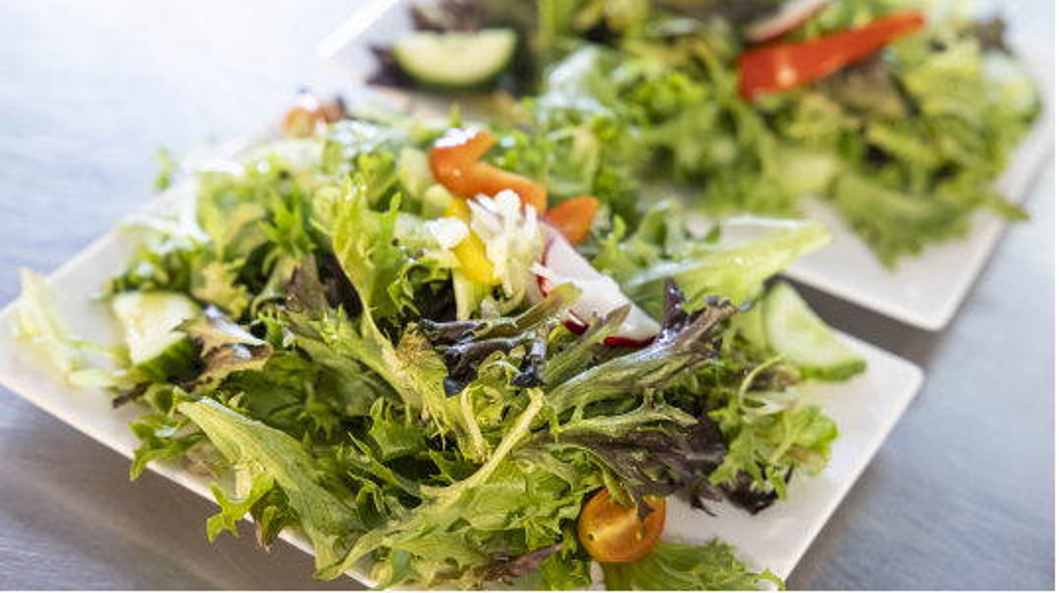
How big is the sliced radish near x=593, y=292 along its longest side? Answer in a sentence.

At its longest, the sliced radish near x=593, y=292 measures roughly 40 mm.

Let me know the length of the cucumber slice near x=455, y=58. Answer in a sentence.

The maximum extent of the cucumber slice near x=455, y=58 is roughly 45 mm.

